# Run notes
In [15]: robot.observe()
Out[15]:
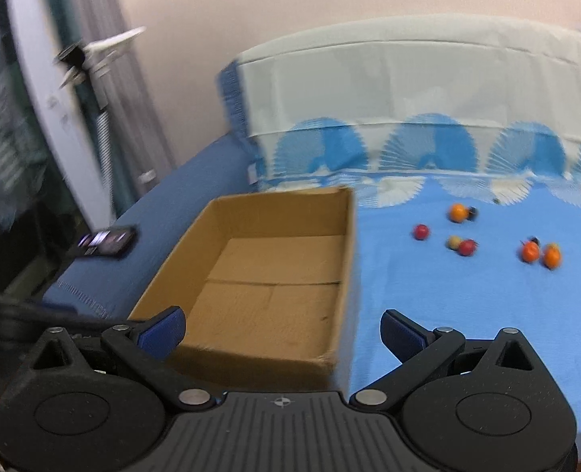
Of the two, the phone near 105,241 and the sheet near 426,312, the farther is the phone.
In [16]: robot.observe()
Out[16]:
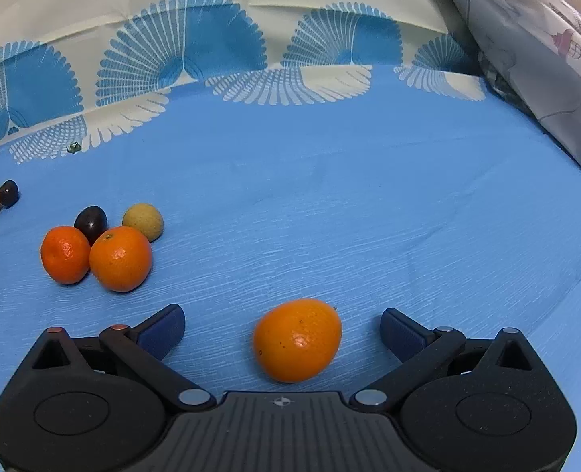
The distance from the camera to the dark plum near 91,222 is 6.9 in.
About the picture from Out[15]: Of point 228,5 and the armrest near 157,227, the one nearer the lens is the armrest near 157,227.
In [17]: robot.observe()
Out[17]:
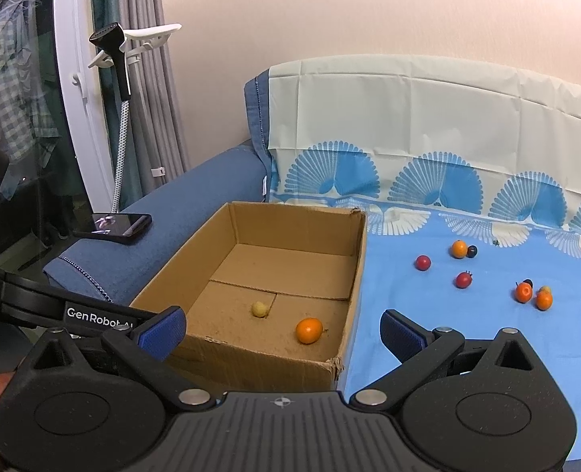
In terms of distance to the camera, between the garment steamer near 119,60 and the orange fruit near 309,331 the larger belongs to the garment steamer.
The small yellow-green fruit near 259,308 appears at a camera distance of 18.6 in.
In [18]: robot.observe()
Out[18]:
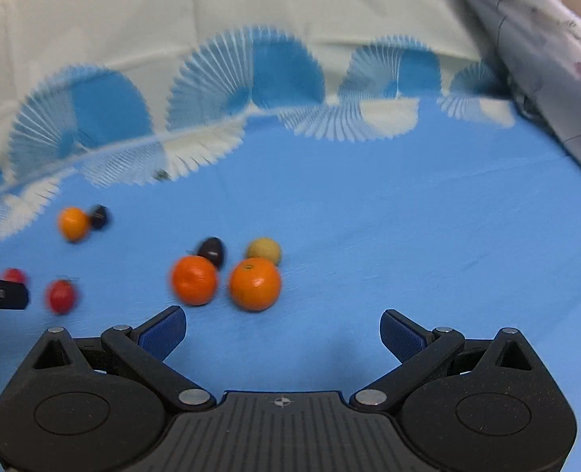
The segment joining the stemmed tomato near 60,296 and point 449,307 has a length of 12.9 in.
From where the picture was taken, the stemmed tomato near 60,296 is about 8.1 in away.
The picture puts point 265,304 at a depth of 8.2 in.
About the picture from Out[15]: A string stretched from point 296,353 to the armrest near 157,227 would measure 13.4 in.
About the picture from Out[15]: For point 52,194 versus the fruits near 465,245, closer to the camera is the fruits near 465,245.
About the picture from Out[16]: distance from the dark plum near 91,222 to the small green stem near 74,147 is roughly 7.0 in
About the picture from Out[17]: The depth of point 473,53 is 26.1 in.
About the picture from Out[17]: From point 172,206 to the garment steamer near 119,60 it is 22.4 in.
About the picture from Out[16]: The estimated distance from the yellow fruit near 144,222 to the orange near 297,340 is 4.9 in.
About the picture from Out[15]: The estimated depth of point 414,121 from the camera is 26.6 in.
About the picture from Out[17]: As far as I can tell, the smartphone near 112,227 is 18.2 in from the camera.
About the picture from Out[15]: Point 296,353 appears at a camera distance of 15.3 in.
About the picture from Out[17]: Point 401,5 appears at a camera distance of 26.5 in.
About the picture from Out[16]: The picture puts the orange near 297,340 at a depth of 4.4 in.
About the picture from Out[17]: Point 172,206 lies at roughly 22.5 in from the camera.
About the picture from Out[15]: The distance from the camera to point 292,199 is 22.3 in.
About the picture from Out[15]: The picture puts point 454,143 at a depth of 26.3 in.
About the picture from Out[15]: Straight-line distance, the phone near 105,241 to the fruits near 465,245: 25.4 in.
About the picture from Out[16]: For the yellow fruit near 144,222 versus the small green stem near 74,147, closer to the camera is the yellow fruit.
